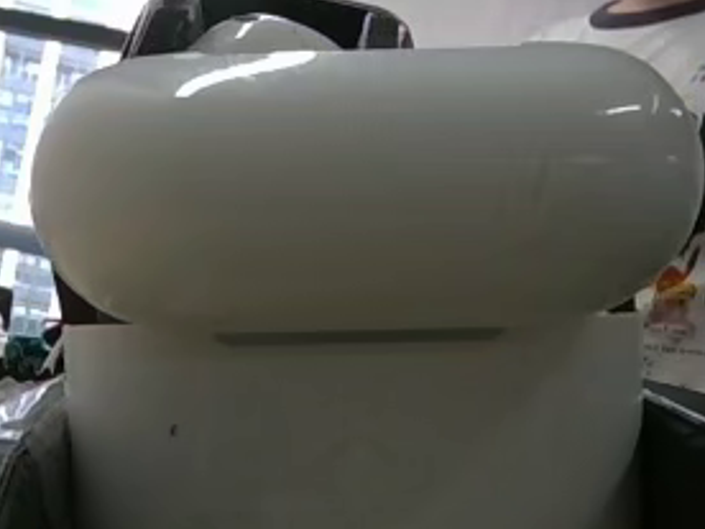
Seen from the camera, the white case at (363, 397) lies at a depth of 0.089 meters.
The camera is separated from point (509, 300) by 0.084 meters.
The distance of point (614, 428) from the white case at (363, 397) is about 0.022 meters.
Measured from the camera, point (90, 177) is 0.079 meters away.
From the lens, point (678, 474) is about 0.090 meters away.
